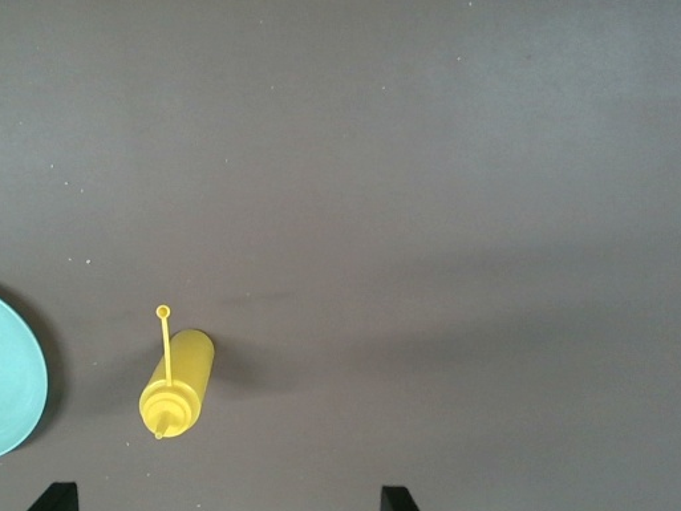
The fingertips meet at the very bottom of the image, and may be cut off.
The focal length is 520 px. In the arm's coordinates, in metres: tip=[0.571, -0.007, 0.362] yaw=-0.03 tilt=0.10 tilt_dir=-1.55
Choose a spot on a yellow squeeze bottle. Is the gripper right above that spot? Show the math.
Yellow squeeze bottle: pixel (173, 397)
Going straight down, the gripper lands at: (252, 292)
Gap right in the image ≈ -0.057 m
Gap up in the image ≈ -0.054 m
Image right, in the arm's axes = (cos(yaw), sin(yaw)) = (cos(-0.03), sin(-0.03)) = (1.000, -0.030)
Image up, in the arm's axes = (-sin(yaw), cos(yaw)) = (0.030, 1.000)
Move = gap right · image right + gap up · image up = -0.057 · (1.000, -0.030) + (-0.054) · (0.030, 1.000) = (-0.059, -0.052) m
New position = tip + move = (0.571, -0.007) + (-0.059, -0.052) = (0.512, -0.059) m
Distance to move = √((-0.059)² + (-0.052)²) = 0.079 m
Lined up (within 0.02 m)? 0.079 ≥ 0.02, so no
